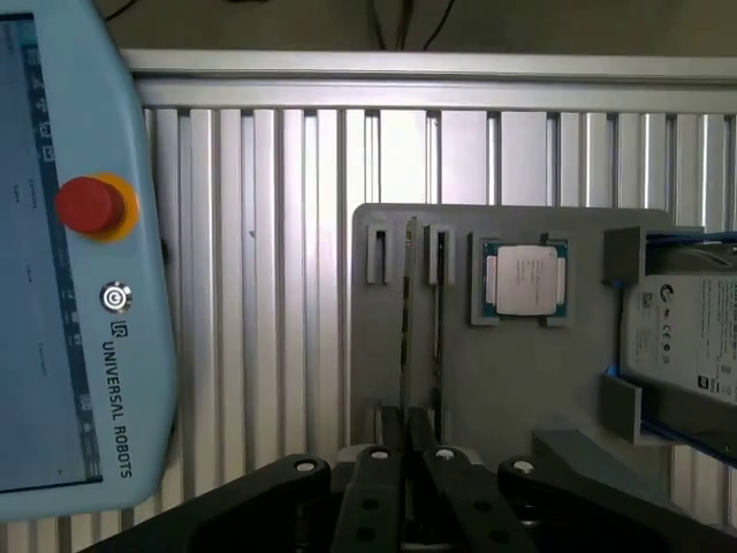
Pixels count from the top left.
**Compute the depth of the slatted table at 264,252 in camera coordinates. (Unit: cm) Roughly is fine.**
29

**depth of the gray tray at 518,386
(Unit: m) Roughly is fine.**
0.29

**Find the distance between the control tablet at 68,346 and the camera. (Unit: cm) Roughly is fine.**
25

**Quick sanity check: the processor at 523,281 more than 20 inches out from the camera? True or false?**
false

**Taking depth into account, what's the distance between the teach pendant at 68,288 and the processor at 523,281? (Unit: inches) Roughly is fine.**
10

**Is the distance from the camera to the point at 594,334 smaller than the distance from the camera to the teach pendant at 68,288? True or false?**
false

